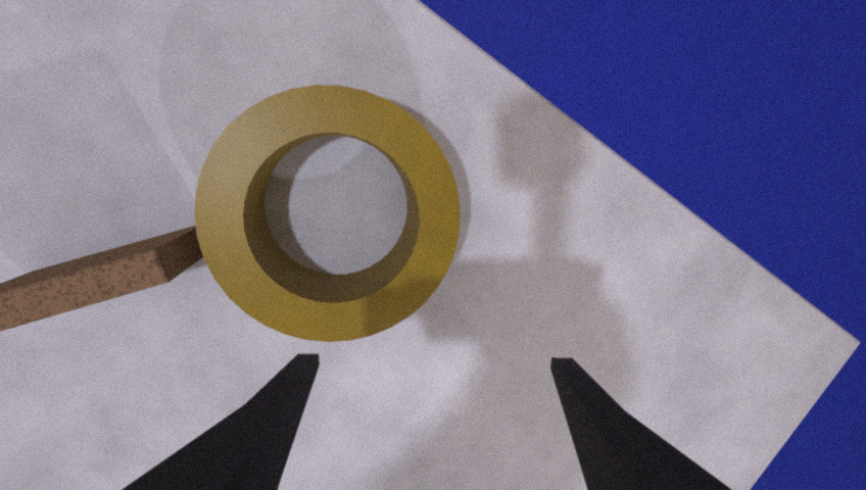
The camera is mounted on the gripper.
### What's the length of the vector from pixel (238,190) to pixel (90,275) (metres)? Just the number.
0.061

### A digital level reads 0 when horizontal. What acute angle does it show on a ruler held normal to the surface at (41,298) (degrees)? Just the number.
90

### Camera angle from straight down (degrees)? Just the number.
16

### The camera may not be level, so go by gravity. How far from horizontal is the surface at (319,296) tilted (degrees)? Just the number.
89

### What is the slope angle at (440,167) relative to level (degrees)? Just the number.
0

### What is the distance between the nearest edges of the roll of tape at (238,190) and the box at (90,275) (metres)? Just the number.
0.008

